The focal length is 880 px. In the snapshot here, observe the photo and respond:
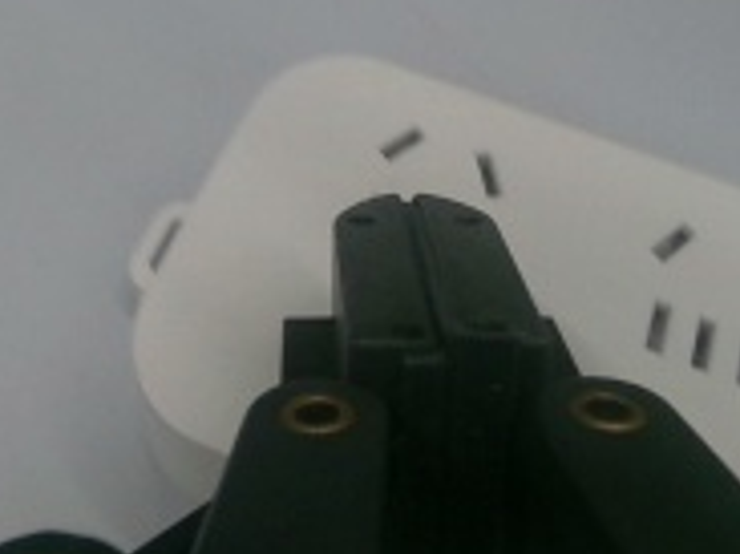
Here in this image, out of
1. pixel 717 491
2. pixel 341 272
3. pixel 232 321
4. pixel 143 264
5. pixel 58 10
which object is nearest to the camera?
pixel 717 491

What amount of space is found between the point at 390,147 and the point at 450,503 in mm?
64

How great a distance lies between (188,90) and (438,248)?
9.8 centimetres

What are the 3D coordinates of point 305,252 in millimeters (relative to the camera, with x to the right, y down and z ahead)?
(-9, -3, 121)

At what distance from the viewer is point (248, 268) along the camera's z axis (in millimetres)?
119

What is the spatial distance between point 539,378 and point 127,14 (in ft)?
0.44

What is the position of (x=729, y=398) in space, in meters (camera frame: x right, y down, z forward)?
(0.047, 0.016, 0.119)

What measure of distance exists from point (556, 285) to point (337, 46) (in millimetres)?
80

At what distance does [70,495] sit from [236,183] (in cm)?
5.4

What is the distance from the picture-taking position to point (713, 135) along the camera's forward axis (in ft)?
0.59

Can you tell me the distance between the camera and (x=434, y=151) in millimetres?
131

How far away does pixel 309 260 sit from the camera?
0.394 feet

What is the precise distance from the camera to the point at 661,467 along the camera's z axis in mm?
67

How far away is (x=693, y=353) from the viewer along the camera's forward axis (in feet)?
0.40

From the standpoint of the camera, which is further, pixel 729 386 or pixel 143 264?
pixel 143 264

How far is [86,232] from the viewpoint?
153 mm

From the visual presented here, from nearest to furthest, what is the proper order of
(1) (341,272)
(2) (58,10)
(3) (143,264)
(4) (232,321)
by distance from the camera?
(1) (341,272) → (4) (232,321) → (3) (143,264) → (2) (58,10)

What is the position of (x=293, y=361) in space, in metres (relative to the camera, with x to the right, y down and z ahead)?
(-0.008, 0.008, 0.085)

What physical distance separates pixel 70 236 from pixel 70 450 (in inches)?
1.51

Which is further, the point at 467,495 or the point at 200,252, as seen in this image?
the point at 200,252

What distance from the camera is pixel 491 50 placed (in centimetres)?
18.2

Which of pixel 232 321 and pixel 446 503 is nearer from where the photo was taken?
pixel 446 503

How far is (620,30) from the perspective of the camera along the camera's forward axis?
0.19 meters
